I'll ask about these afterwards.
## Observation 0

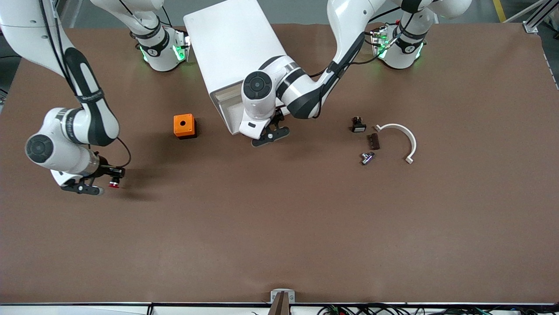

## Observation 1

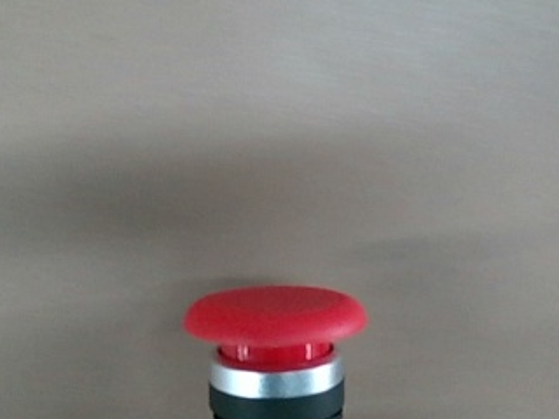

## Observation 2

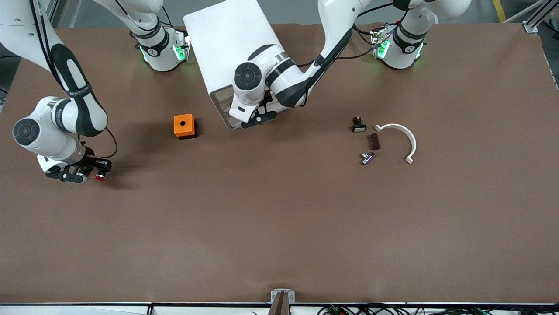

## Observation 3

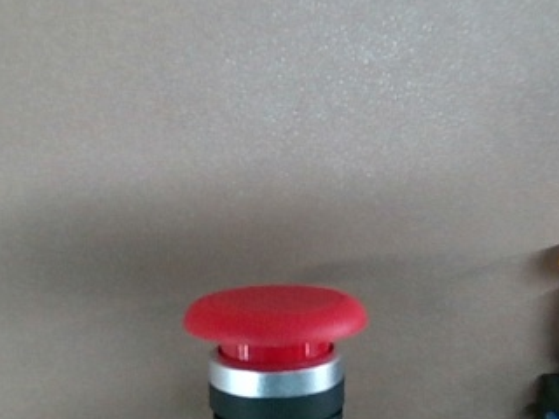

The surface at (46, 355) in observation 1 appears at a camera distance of 197 mm.
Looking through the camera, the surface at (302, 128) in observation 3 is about 173 mm away.
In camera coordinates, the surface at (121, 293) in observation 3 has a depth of 176 mm.
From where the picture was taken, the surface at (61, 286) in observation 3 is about 176 mm away.
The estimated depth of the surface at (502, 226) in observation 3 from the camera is 175 mm.
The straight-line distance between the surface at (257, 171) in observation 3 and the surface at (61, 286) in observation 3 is 58 mm.
